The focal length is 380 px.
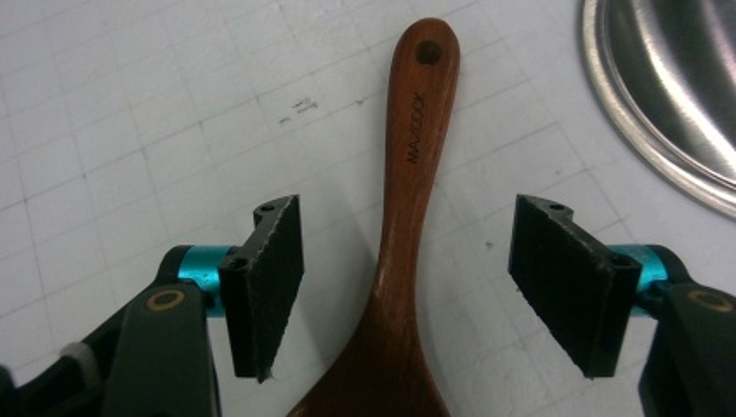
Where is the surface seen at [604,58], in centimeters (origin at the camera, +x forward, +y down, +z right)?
(13.6, -5.4, 8.6)

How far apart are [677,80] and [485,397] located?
126 mm

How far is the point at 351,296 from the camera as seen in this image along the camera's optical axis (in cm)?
12.5

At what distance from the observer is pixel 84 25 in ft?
0.534

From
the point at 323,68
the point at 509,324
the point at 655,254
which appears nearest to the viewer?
the point at 655,254

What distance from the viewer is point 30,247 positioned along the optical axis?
0.454ft

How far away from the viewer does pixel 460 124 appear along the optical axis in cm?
13.7

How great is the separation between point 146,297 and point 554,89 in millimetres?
142

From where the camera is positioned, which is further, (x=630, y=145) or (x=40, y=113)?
(x=40, y=113)

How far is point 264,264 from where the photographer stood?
75mm

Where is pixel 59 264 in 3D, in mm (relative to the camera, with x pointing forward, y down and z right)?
(136, 21, -112)

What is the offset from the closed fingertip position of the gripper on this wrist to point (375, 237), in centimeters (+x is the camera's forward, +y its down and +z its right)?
(1.7, 0.3, -0.6)

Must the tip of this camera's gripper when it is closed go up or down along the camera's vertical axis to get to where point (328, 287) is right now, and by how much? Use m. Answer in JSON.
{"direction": "down", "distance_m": 0.020}

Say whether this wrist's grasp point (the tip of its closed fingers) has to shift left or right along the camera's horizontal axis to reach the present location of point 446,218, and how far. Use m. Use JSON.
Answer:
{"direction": "right", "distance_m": 0.018}

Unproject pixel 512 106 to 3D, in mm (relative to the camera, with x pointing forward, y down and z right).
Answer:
(137, -37, 53)

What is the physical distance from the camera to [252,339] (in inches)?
2.67

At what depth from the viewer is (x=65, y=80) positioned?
156 millimetres

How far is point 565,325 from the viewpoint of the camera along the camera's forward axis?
0.245 ft

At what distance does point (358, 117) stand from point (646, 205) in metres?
0.103

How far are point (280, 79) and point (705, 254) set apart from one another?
15.9 centimetres

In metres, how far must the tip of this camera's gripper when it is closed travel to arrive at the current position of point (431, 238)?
0.020

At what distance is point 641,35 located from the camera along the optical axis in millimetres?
137

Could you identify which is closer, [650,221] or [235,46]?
[650,221]

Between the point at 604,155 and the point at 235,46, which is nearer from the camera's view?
the point at 604,155

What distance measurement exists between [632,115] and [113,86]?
198 millimetres

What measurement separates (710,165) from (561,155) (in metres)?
0.046

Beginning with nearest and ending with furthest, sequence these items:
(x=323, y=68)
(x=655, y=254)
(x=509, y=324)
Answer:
(x=655, y=254) → (x=509, y=324) → (x=323, y=68)
